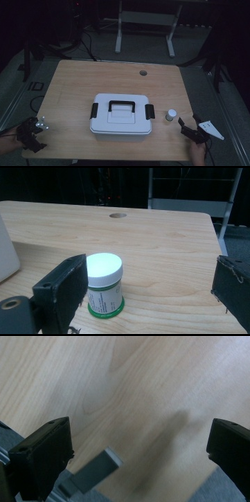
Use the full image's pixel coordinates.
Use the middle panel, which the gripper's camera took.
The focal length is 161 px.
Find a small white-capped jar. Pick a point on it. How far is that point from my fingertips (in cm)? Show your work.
Where the fingertips would meet: at (147, 265), depth ~ 11.2 cm
Small white-capped jar: at (104, 285), depth ~ 13.9 cm
Forward = object depth - fingertip depth = 13.9 - 11.2 = 2.7 cm
Right of the fingertips ~ -3.4 cm
Down from the fingertips ~ 1.9 cm
Total distance = sqrt(forward**2 + right**2 + down**2) = sqrt(2.7**2 + (-3.4)**2 + 1.9**2) = 4.7 cm
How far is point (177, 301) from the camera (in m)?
0.18
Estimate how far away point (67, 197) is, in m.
1.82
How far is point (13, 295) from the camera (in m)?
0.19
